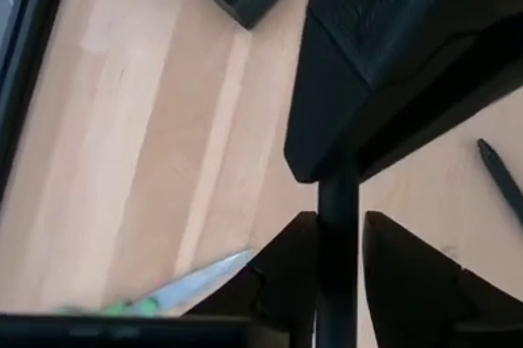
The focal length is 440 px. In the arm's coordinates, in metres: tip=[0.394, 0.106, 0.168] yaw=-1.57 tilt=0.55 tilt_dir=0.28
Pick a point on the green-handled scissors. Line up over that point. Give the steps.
Green-handled scissors: at (187, 286)
Going straight down, the gripper lands at: (341, 233)
Offset right in the image ≈ -0.117 m
Offset up in the image ≈ -0.035 m
Image right, in the arm's axes = (cos(yaw), sin(yaw)) = (cos(-1.57), sin(-1.57)) = (0.001, -1.000)
Image up, in the arm's axes = (-sin(yaw), cos(yaw)) = (1.000, 0.001)
Move = offset right × image right + offset up × image up = -0.117 × (0.001, -1.000) + (-0.035) × (1.000, 0.001) = (-0.035, 0.117) m
New position = tip + move = (0.394, 0.106) + (-0.035, 0.117) = (0.359, 0.223) m
Distance to move = √((-0.035)² + 0.117²) = 0.122 m
Lined up already (within 0.02 m)? 0.122 ≥ 0.02, so no
